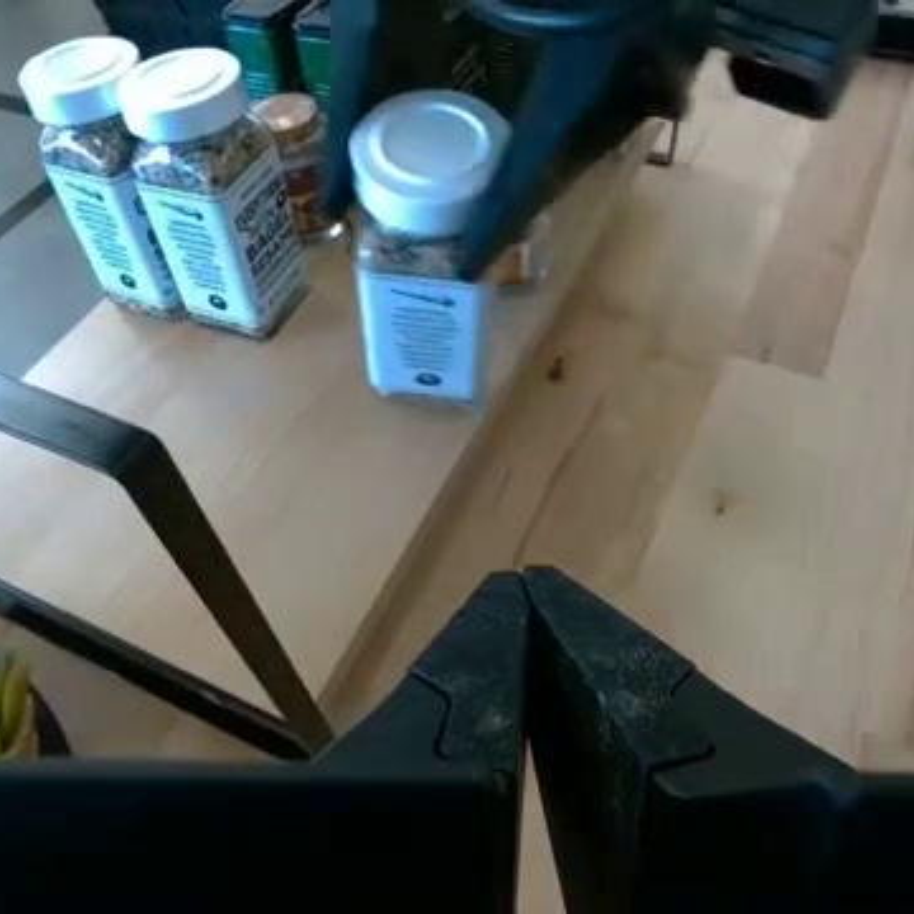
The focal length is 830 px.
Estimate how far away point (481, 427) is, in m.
0.320
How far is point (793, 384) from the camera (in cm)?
37.5
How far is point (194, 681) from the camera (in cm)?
26.6
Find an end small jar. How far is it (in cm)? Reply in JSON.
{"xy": [427, 140], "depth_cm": 22.4}
